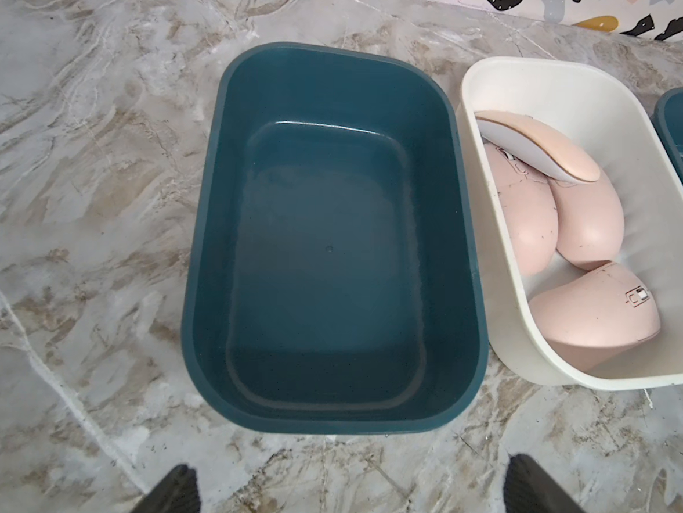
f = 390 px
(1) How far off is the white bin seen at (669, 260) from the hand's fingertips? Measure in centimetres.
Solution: 31.4 cm
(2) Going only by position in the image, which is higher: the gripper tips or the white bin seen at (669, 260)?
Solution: the white bin seen at (669, 260)
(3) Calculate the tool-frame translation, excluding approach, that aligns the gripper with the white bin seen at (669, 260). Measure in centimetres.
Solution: 24.2 cm to the right / 4.3 cm down
